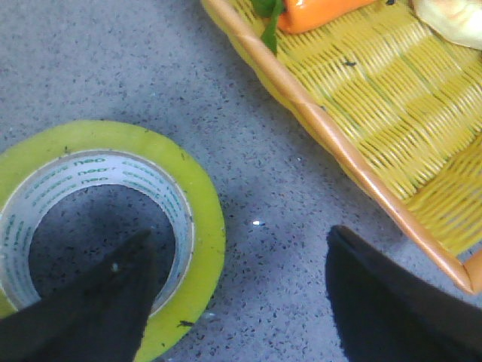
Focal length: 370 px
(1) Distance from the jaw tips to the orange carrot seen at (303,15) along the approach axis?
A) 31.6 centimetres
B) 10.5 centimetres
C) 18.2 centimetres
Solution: C
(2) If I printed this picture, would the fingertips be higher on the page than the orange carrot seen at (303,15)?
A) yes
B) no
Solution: B
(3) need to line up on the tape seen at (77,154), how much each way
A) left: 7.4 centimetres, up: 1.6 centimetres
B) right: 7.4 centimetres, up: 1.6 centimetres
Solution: A
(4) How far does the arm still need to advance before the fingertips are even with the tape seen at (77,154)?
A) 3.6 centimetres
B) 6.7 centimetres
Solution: B
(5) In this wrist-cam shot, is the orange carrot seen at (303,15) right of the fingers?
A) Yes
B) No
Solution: A
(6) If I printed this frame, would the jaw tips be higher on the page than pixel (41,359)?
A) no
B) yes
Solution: B
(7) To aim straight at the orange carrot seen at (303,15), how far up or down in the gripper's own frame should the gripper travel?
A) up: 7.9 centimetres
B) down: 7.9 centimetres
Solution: A
